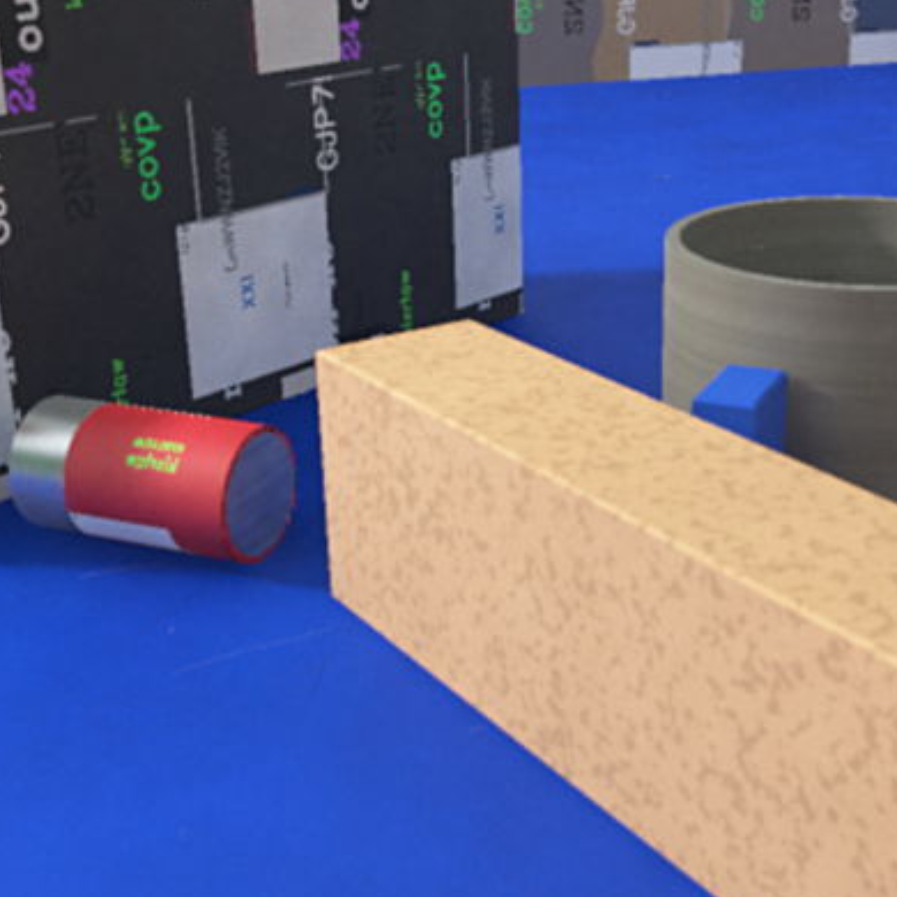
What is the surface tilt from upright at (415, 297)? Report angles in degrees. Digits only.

0

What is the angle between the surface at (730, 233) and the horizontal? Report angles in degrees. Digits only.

90

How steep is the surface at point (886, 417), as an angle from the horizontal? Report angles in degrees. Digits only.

90

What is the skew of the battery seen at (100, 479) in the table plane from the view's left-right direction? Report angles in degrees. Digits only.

26

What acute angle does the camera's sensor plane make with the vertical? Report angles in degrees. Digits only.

21

